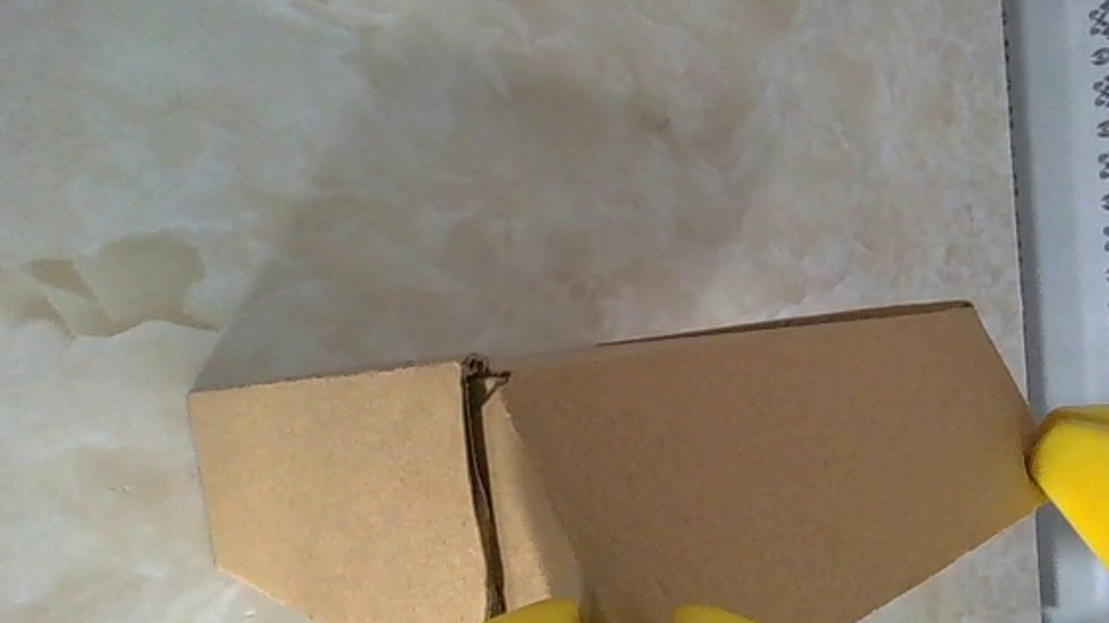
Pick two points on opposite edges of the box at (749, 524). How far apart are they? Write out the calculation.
Actual size ≈ 19.6 cm
Edges: (253, 583), (1037, 491)
Size in pixels = √((1037 − 253)² + (583 − 491)²) = 789 px
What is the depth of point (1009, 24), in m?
0.675
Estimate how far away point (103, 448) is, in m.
0.200
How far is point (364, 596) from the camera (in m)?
0.153
